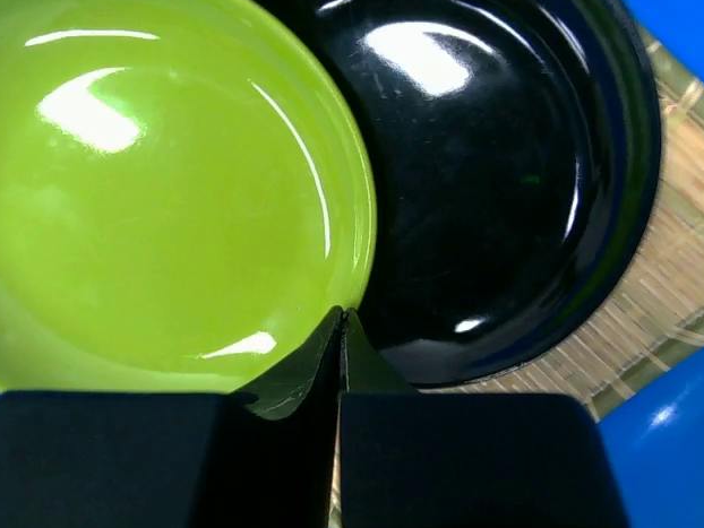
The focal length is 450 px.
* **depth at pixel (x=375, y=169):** 16 centimeters
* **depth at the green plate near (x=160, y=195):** 16 centimeters
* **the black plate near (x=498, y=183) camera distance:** 15 centimeters
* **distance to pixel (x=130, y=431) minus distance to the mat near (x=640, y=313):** -13 centimeters
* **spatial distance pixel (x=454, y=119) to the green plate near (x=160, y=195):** 11 centimeters
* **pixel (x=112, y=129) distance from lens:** 16 centimeters
